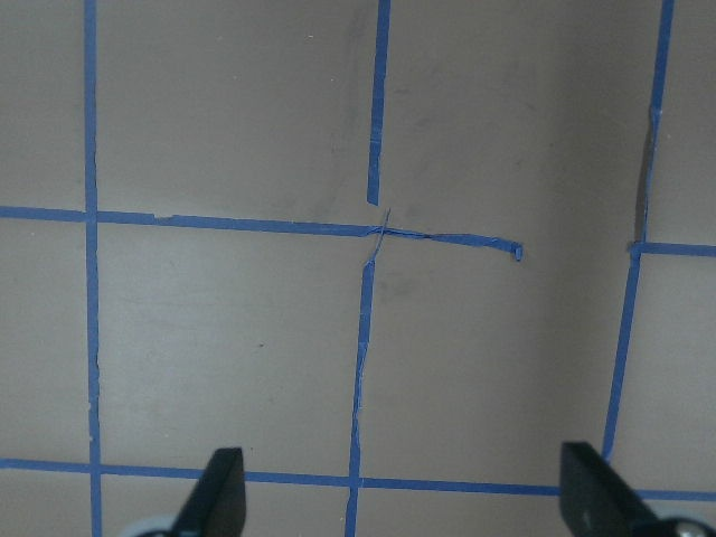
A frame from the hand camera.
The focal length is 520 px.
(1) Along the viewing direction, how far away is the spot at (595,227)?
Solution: About 45.8 cm.
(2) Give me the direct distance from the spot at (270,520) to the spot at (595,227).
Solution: About 40.7 cm.
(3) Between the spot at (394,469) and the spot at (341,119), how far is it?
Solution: About 32.4 cm.
